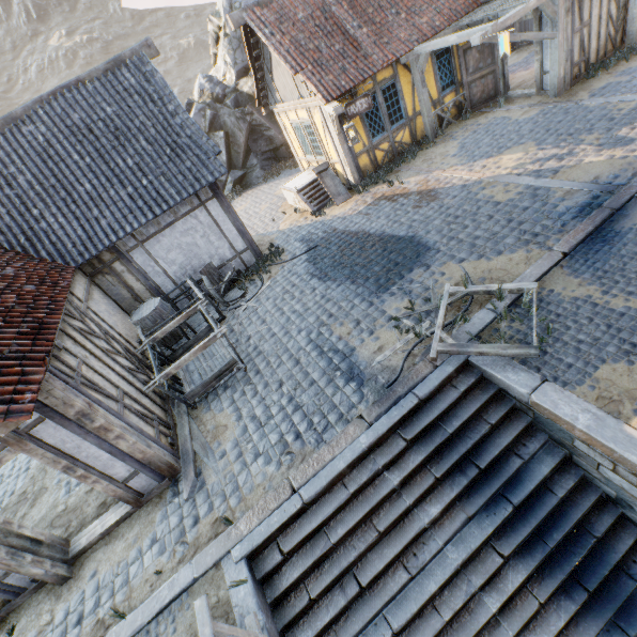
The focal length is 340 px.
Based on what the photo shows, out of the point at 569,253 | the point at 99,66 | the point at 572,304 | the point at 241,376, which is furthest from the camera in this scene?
the point at 99,66

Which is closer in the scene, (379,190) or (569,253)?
(569,253)

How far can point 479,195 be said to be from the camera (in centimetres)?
851

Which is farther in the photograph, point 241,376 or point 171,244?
point 171,244

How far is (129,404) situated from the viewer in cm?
618

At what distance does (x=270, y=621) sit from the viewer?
4.28 m

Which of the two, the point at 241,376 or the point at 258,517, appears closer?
the point at 258,517

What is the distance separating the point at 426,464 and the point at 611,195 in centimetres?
638

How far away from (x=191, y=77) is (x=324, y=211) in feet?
195

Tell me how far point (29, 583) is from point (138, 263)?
684 centimetres

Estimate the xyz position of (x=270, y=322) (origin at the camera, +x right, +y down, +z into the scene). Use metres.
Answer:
(-1.16, 0.08, 8.45)

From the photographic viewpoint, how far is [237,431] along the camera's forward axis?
6.42 meters

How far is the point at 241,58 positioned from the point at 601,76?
48.6ft

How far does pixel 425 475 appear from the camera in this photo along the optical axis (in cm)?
501

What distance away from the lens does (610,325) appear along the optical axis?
4.82 meters

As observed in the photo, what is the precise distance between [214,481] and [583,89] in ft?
47.8

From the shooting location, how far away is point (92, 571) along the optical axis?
18.6 ft

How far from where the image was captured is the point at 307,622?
4.58 meters

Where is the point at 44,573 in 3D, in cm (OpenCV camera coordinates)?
(-420, 391, 546)

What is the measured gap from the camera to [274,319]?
27.8 ft

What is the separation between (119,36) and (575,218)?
95.6m

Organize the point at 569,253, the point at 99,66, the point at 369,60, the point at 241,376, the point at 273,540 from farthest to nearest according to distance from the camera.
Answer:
1. the point at 369,60
2. the point at 99,66
3. the point at 241,376
4. the point at 569,253
5. the point at 273,540

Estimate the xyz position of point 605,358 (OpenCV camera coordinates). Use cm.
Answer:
(388, 54, 455)
